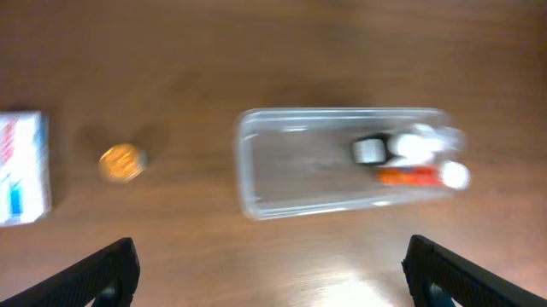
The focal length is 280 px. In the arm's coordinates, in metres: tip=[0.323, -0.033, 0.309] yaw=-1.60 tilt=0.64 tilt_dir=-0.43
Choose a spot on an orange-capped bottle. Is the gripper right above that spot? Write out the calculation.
Orange-capped bottle: at (122, 162)
Spot straight below the gripper: (211, 203)
Offset right in the picture: about -0.110 m
Offset up in the picture: about 0.051 m
Picture right, in the arm's axes = (cos(yaw), sin(yaw)) = (cos(-1.60), sin(-1.60)) = (-0.029, -1.000)
Picture up, in the arm's axes = (-sin(yaw), cos(yaw)) = (1.000, -0.029)
Move = offset right * picture right + offset up * picture up = -0.110 * (-0.029, -1.000) + 0.051 * (1.000, -0.029) = (0.054, 0.109) m
Target = tip + move = (0.323, -0.033) + (0.054, 0.109) = (0.377, 0.076) m
Distance to move = sqrt(0.054^2 + 0.109^2) = 0.122 m
Lined up (within 0.02 m)? 0.122 >= 0.02, so no
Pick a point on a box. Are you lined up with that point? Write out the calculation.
Box: at (20, 166)
Spot straight below the gripper: (211, 203)
Offset right in the picture: about -0.217 m
Offset up in the picture: about 0.043 m
Picture right, in the arm's axes = (cos(yaw), sin(yaw)) = (cos(-1.60), sin(-1.60)) = (-0.029, -1.000)
Picture up, in the arm's axes = (-sin(yaw), cos(yaw)) = (1.000, -0.029)
Move = offset right * picture right + offset up * picture up = -0.217 * (-0.029, -1.000) + 0.043 * (1.000, -0.029) = (0.049, 0.216) m
Target = tip + move = (0.323, -0.033) + (0.049, 0.216) = (0.372, 0.183) m
Distance to move = sqrt(0.049^2 + 0.216^2) = 0.221 m
Lined up (within 0.02 m)? 0.221 >= 0.02, so no
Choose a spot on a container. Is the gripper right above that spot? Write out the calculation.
Container: at (282, 166)
Spot straight below the gripper: (211, 203)
Offset right in the picture: about 0.108 m
Offset up in the picture: about 0.058 m
Picture right, in the arm's axes = (cos(yaw), sin(yaw)) = (cos(-1.60), sin(-1.60)) = (-0.029, -1.000)
Picture up, in the arm's axes = (-sin(yaw), cos(yaw)) = (1.000, -0.029)
Move = offset right * picture right + offset up * picture up = 0.108 * (-0.029, -1.000) + 0.058 * (1.000, -0.029) = (0.055, -0.110) m
Target = tip + move = (0.323, -0.033) + (0.055, -0.110) = (0.378, -0.143) m
Distance to move = sqrt(0.055^2 + (-0.110)^2) = 0.123 m
Lined up (within 0.02 m)? 0.123 >= 0.02, so no
